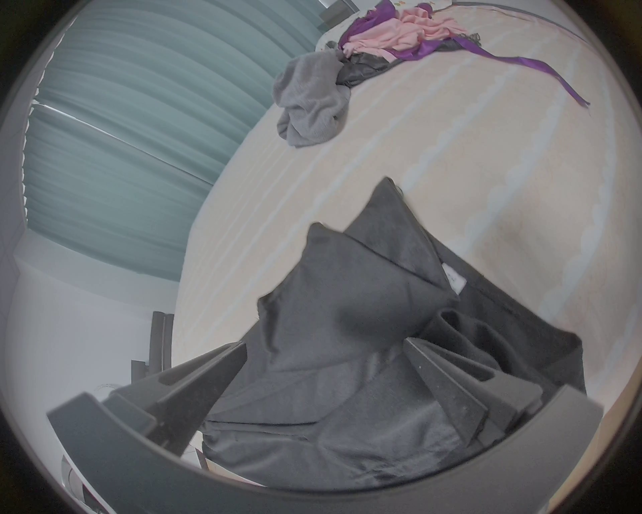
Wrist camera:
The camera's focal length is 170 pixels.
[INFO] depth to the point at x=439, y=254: 111 mm
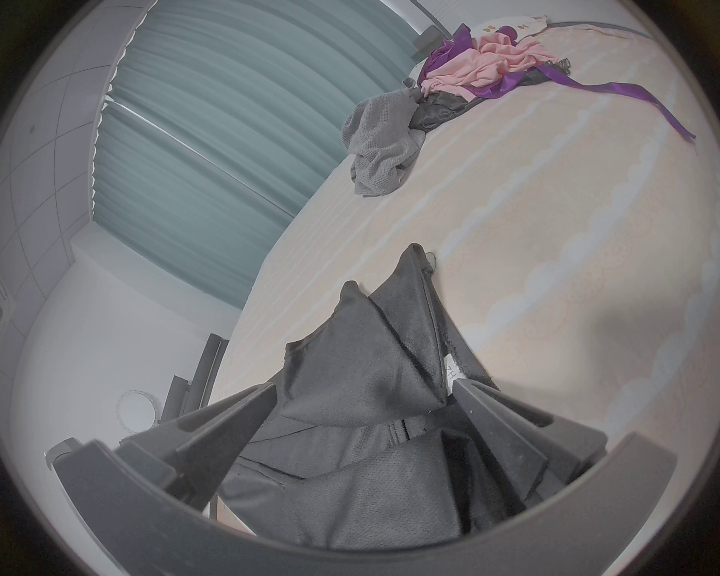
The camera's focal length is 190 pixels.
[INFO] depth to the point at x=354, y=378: 144 mm
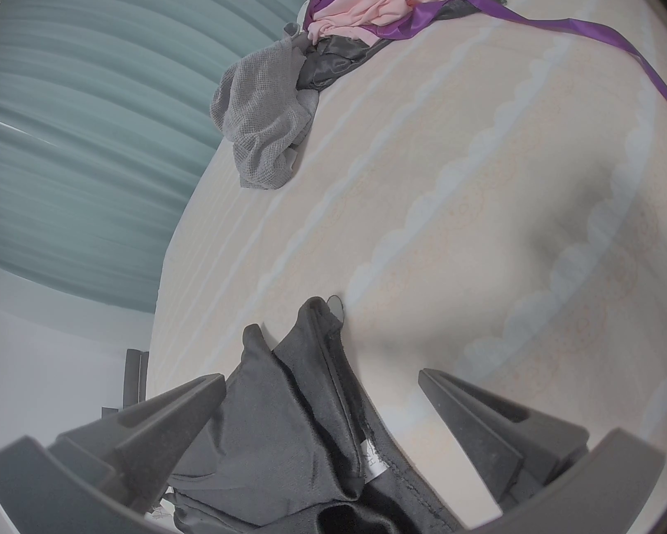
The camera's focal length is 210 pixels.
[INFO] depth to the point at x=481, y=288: 89 mm
